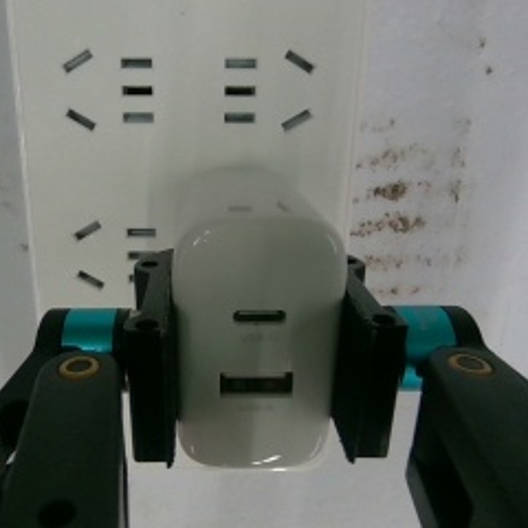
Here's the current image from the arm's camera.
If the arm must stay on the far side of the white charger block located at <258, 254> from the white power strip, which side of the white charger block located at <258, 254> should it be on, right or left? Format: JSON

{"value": "right"}

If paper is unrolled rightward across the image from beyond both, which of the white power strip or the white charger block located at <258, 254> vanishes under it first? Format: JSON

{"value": "the white power strip"}

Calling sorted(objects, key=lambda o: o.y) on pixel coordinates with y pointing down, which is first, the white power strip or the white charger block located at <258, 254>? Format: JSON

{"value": "the white power strip"}

